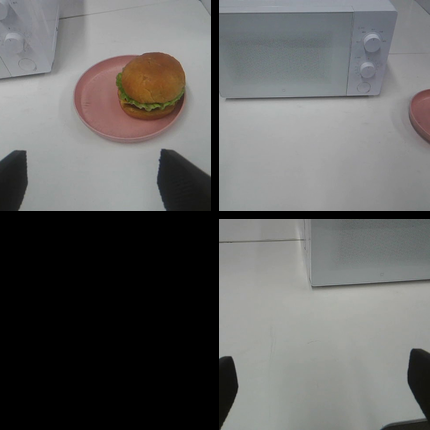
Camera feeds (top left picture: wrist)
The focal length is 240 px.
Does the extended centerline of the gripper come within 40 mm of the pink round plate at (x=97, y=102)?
nope

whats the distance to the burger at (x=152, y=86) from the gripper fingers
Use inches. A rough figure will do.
Around 10 in to the burger at (x=152, y=86).

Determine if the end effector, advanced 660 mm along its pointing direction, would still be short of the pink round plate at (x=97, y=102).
nope

